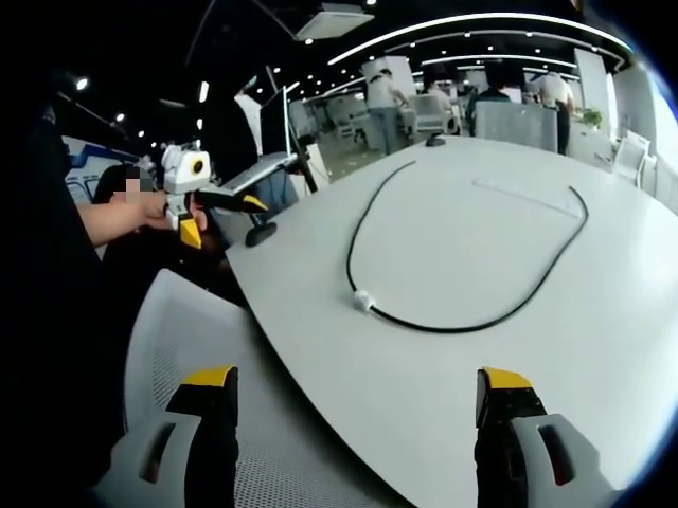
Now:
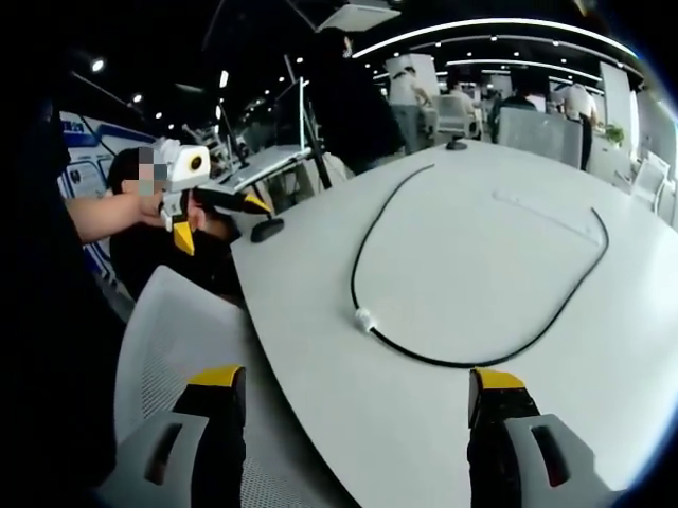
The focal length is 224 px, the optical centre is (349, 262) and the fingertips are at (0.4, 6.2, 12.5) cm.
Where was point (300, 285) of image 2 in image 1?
[299, 278]
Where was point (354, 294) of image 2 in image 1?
[351, 279]
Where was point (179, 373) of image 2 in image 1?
[188, 369]
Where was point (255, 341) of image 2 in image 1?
[261, 336]
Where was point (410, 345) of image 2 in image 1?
[408, 318]
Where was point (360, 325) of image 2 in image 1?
[360, 305]
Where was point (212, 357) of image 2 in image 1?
[219, 353]
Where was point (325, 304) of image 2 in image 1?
[324, 291]
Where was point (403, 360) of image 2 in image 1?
[403, 331]
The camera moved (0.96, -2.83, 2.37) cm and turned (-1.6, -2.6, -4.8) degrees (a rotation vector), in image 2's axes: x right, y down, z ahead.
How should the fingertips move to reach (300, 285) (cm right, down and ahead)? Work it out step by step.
In image 1: (299, 278)
Lens distortion: small
With the camera's turn undone = (299, 278) rotated by (1.6, 2.6, 4.8) degrees = (309, 268)
Disparity in y = 268 - 285 = -17 px
Pixels from centre = 268 - 262 = 6 px
Depth = (focal length * move down - pixels from centre * move ahead) / disparity = (224 * (-2.83) - 6 * 2.37) / (-17) = (-633.92 - 14.22) / (-17) = -648.14 / (-17) = 38.1 cm
Right of the camera ≈ -8.6 cm
Down from the camera ≈ 3.9 cm
From the fingertips = (right, down, depth) - fingertips = (-8.6, 3.9, 38.1) - (0.4, 6.2, 12.5) = (-9.0, -2.3, 25.6) cm
If I closed now, would that point be between the fingertips? no
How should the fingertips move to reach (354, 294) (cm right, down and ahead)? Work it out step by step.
In image 1: (351, 279)
Lens distortion: small
With the camera's turn undone = (351, 279) rotated by (1.6, 2.6, 4.8) degrees = (360, 273)
Disparity in y = 273 - 294 = -21 px
Pixels from centre = 273 - 262 = 11 px
Depth = (focal length * move down - pixels from centre * move ahead) / disparity = (224 * (-2.83) - 11 * 2.37) / (-21) = (-633.92 - 26.07) / (-21) = -659.99 / (-21) = 31.4 cm
Right of the camera = (x - centre x) * depth / focal length = (354 - 349) * 31.4 / 224 = 0.7 cm
Down from the camera = (y - centre y) * depth / focal length = (294 - 262) * 31.4 / 224 = 4.5 cm
From the fingertips = (right, down, depth) - fingertips = (0.7, 4.5, 31.4) - (0.4, 6.2, 12.5) = (0.3, -1.7, 18.9) cm
If I closed now, would that point be between the fingertips? no
